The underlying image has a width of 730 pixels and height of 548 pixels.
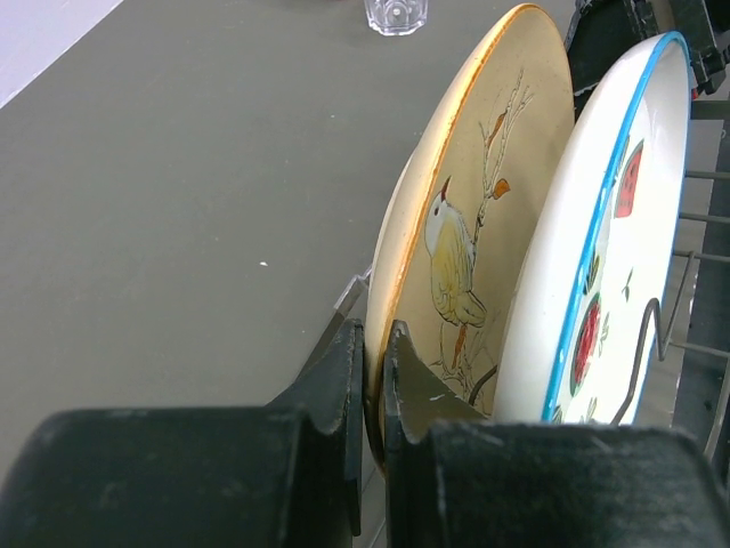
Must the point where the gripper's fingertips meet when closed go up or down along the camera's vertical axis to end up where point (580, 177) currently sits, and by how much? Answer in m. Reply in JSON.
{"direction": "up", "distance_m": 0.044}

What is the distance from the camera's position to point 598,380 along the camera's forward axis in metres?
0.198

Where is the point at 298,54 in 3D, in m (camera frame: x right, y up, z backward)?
(-0.080, 0.242, -0.486)

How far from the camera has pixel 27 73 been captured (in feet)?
1.693

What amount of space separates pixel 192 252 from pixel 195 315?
0.059 m

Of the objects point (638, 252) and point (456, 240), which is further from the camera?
point (638, 252)

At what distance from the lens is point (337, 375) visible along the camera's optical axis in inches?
3.80

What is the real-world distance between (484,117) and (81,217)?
387 millimetres

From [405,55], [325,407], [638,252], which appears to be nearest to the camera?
[325,407]

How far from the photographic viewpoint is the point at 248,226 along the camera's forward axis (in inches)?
14.85

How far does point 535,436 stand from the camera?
0.106 feet

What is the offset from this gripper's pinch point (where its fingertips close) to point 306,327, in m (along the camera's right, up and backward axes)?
(-0.048, -0.019, -0.177)

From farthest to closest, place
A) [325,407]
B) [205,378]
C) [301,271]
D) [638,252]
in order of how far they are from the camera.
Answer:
[301,271], [205,378], [638,252], [325,407]

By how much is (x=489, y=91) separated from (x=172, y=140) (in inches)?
14.66

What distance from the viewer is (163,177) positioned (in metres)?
0.417

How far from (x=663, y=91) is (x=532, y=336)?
13.2cm

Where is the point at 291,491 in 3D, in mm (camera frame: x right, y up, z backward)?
(-6, -17, -35)

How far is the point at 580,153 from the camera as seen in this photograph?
0.378ft

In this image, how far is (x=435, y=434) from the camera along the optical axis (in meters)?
0.033

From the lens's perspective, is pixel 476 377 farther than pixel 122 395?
No

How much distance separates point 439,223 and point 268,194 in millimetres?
261

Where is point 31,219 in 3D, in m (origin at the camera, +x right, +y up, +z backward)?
(-0.315, 0.051, -0.409)

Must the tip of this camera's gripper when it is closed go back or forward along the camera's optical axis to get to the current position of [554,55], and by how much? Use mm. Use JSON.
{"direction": "forward", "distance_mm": 30}

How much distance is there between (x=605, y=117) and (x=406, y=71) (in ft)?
1.217

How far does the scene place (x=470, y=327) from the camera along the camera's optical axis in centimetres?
17.9

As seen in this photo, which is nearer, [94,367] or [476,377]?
[476,377]

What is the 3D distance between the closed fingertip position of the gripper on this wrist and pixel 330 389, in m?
0.062
